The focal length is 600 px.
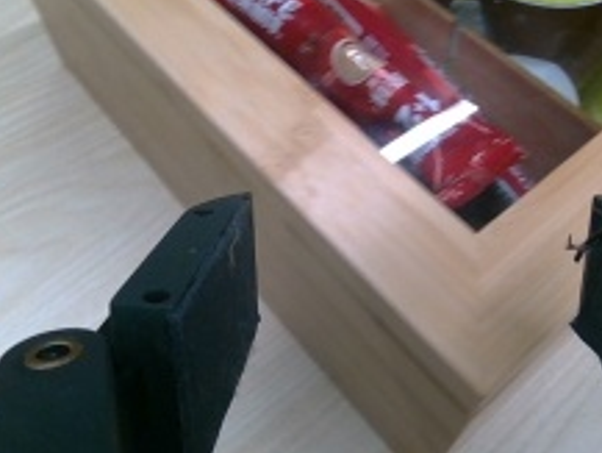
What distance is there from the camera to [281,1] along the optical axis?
0.559 feet

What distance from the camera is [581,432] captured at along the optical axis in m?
0.179

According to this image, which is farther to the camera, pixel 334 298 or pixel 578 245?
pixel 334 298

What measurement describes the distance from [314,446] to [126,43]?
12.7 cm

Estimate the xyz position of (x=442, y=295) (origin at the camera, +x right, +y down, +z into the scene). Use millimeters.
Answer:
(27, 13, 114)

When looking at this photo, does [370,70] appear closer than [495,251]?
No

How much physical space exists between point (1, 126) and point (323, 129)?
17.6 centimetres

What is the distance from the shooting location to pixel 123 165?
0.244 meters

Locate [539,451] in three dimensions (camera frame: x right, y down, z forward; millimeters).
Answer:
(73, 69, 178)

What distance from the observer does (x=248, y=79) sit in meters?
0.146

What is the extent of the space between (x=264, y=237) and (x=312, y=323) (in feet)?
0.097

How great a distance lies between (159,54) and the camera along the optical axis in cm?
15.3

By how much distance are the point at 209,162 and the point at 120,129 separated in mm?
99

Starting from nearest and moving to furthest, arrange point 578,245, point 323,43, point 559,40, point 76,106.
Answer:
1. point 578,245
2. point 323,43
3. point 559,40
4. point 76,106

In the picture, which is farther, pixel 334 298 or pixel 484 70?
pixel 484 70

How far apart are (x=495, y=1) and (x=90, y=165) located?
163mm

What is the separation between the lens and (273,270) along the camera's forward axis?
174mm

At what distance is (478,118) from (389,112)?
2.3cm

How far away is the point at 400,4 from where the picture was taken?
181mm

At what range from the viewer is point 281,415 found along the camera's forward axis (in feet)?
0.620

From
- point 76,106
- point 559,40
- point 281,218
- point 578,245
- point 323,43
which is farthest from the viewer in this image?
point 76,106

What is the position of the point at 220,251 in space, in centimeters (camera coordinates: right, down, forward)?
(-1.1, 0.3, 8.5)

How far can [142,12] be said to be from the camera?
16.2cm
